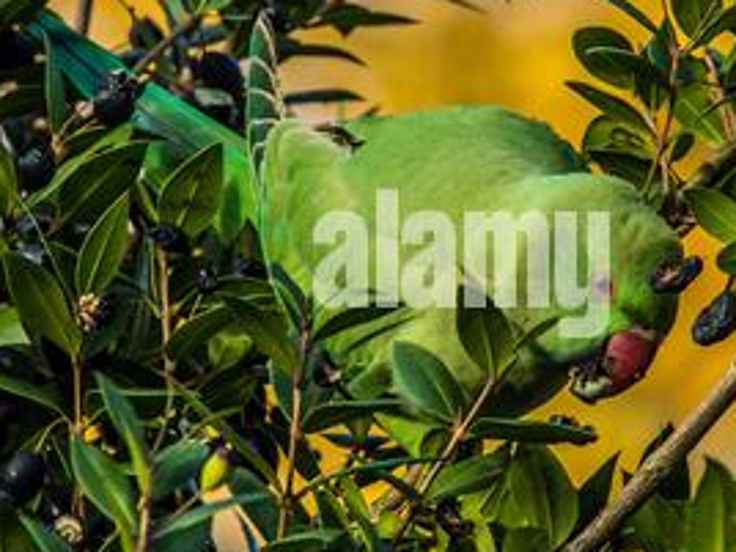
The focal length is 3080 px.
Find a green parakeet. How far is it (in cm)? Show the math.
Location: (446, 196)
Edges: (39, 26), (671, 322)
Apparent size = sqrt((671 - 39)**2 + (322 - 26)**2) = 698 px
Real size ~ 22.4 cm
Depth = focal length * real size / apparent size = 3080 * 22.4 / 698 = 98.8 cm
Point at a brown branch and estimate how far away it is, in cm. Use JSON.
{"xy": [649, 476], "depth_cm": 72.2}
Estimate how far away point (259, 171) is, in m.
1.020
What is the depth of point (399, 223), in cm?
100.6
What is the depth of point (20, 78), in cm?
88.8
